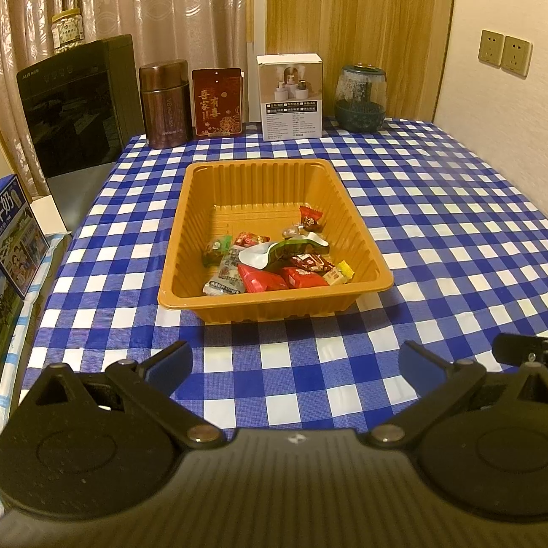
(1) Looking at this image, is the brown canister placed to the right or the left of the orange plastic tray located at (262,181)?
Solution: left
(2) in the image, relative to the white box located at (292,97), is the brown canister left or right?
Solution: left
(3) Compared with 10cm, is the orange plastic tray located at (262,181) wider? Write 1 for yes and 0 for no.
Solution: 1
(4) which way does the orange plastic tray located at (262,181) move in the image to get to the white box located at (292,97), up or down?
Solution: up
(5) the move from the brown canister located at (165,106) to the red packet located at (218,103) in camera left/right, up/down, forward/back? In centimetres, please. A rough figure will do. Positive means right and down and forward.
Solution: (11, -1, 4)
